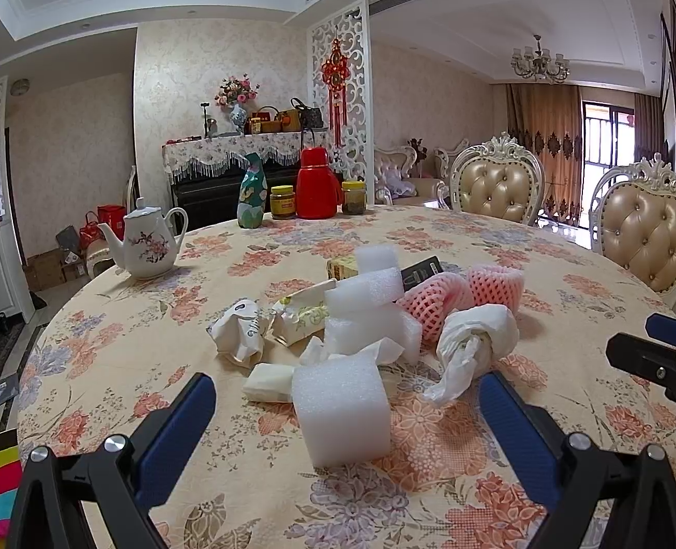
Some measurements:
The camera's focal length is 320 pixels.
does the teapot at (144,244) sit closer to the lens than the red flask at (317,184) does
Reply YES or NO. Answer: YES
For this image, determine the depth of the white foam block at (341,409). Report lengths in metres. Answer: The camera is 0.192 m from the white foam block at (341,409).
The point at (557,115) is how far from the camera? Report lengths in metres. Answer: It's about 4.003 m away.
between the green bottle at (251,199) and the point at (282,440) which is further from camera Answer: The green bottle at (251,199).
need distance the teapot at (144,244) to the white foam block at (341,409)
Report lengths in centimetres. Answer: I get 56.1 cm.
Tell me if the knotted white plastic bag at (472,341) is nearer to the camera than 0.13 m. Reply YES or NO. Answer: NO
